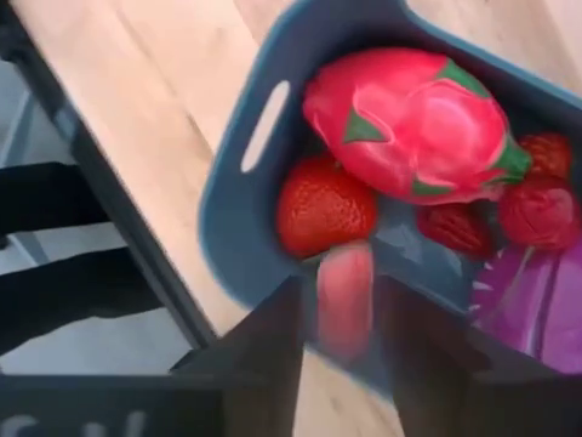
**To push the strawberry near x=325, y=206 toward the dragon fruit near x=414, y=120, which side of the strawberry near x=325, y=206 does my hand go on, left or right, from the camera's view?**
Left

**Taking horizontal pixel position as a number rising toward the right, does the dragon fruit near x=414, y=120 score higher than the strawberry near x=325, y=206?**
Yes

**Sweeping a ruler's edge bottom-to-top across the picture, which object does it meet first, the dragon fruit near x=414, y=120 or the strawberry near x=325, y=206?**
The strawberry

